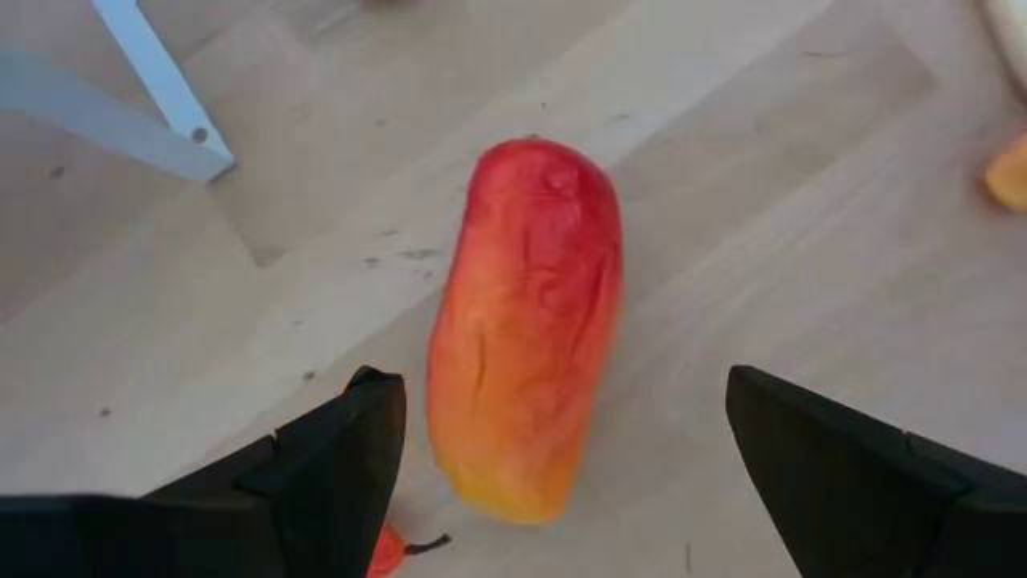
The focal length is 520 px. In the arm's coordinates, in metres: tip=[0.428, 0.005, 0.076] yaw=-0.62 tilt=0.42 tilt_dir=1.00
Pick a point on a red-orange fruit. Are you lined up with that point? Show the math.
Red-orange fruit: at (525, 326)
Where the gripper would land: (557, 372)
Error right in the picture ≈ -0.009 m
Error up in the picture ≈ 0.012 m
Picture right, in the arm's axes = (cos(yaw), sin(yaw)) = (cos(-0.62), sin(-0.62)) = (0.814, -0.581)
Picture up, in the arm's axes = (-sin(yaw), cos(yaw)) = (0.581, 0.814)
Move = error right × picture right + error up × picture up = -0.009 × (0.814, -0.581) + 0.012 × (0.581, 0.814) = (0.000, 0.015) m
Goal = tip + move = (0.428, 0.005) + (0.000, 0.015) = (0.428, 0.020) m
Distance to move = √(0.000² + 0.015²) = 0.015 m
Lined up (within 0.02 m)? 0.015 < 0.02, so yes
